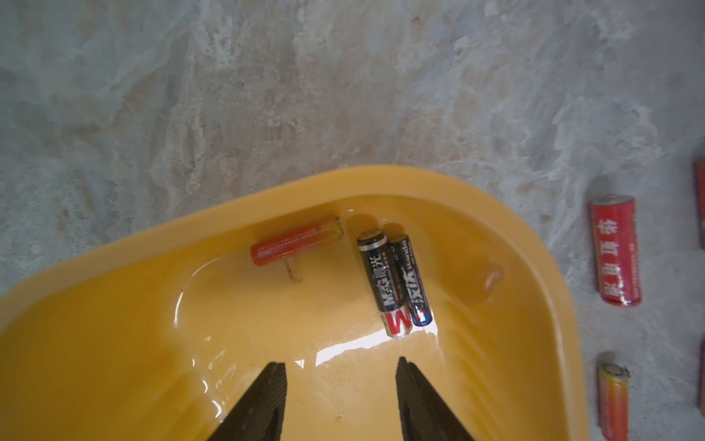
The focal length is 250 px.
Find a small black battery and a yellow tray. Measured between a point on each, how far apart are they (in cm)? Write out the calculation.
Small black battery: pixel (378, 261), depth: about 11.3 cm
Yellow tray: pixel (152, 340), depth: about 11.3 cm
Difference in the image plane: about 10.9 cm
Depth difference = 11.3 - 11.3 = 0.0 cm
Distance = sqrt(difference in the image plane^2 + depth difference^2) = sqrt(10.9^2 + 0.0^2) = 10.9 cm
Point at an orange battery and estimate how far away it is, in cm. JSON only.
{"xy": [613, 374], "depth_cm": 12.8}
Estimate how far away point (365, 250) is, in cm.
11.3
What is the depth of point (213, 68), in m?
0.103
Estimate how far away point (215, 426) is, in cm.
13.4
